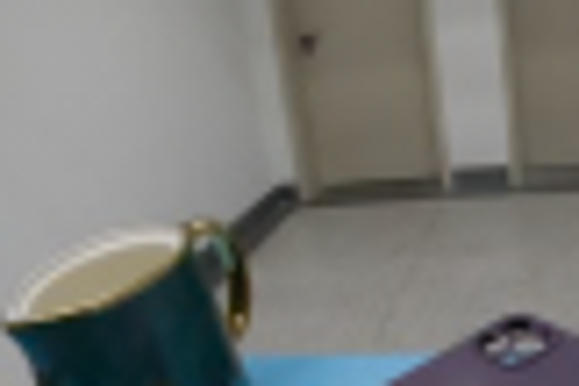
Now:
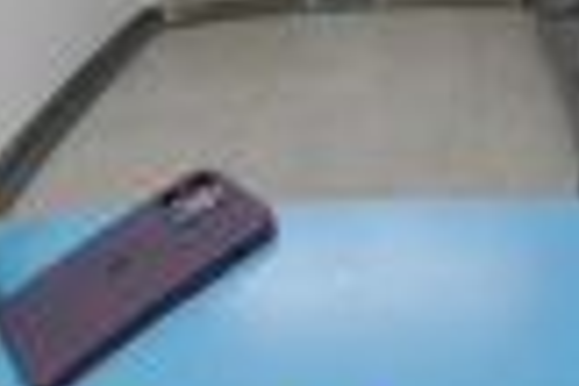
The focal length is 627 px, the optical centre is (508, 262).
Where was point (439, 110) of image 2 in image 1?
out of view
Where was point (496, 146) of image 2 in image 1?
out of view
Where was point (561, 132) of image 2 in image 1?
out of view
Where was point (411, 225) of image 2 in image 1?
out of view
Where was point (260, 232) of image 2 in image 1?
out of view
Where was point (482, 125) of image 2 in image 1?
out of view
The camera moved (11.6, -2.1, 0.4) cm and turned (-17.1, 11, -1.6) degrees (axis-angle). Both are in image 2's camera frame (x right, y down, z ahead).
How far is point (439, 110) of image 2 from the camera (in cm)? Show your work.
Match in image 1: out of view, so can't triangulate
Depth: about 221.4 cm
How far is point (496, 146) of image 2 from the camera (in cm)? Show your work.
Match in image 1: out of view, so can't triangulate
Depth: about 204.4 cm
